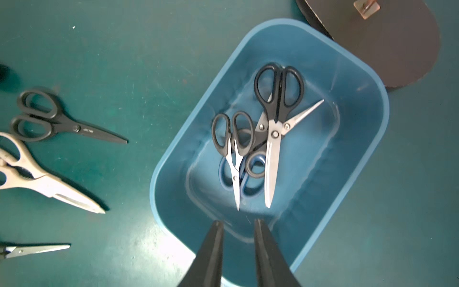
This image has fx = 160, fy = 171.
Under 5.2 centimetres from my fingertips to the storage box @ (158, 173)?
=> No
